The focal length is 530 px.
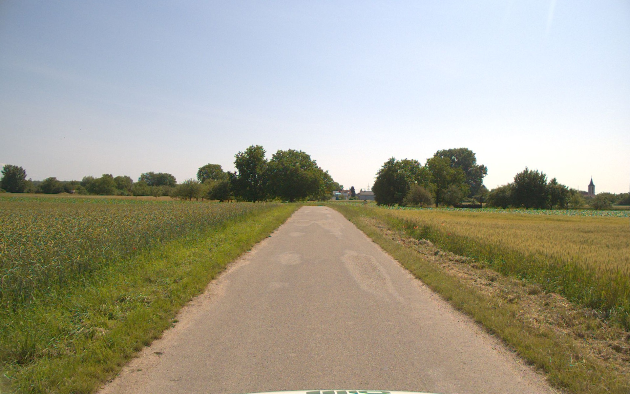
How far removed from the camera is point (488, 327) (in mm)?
6300

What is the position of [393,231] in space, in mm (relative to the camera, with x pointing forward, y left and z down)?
(21426, -2988, 1475)

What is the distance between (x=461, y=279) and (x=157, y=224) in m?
8.35

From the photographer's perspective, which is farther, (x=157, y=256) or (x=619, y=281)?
(x=157, y=256)

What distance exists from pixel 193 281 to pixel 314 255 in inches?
208

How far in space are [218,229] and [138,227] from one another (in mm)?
5438

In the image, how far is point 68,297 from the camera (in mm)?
6859

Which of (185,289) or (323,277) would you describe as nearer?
(185,289)

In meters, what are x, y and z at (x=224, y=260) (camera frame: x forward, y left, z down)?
(11.52, 2.08, 1.39)

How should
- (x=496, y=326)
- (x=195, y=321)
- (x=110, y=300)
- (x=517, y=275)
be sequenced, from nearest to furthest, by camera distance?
(x=496, y=326) → (x=195, y=321) → (x=110, y=300) → (x=517, y=275)

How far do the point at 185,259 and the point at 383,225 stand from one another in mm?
14409

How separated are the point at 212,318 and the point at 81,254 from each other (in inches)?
107

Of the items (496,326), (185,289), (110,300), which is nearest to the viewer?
(496,326)

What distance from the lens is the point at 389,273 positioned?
35.5ft

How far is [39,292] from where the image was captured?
21.8 feet

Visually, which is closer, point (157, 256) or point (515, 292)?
point (515, 292)

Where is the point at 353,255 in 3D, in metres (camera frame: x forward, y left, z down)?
(13.51, -0.85, 1.51)

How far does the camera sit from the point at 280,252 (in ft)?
46.4

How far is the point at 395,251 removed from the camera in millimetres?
14231

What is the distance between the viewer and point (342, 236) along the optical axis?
64.1ft

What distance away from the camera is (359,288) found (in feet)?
29.3

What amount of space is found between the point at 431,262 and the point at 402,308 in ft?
14.5

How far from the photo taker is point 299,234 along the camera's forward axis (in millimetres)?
20415
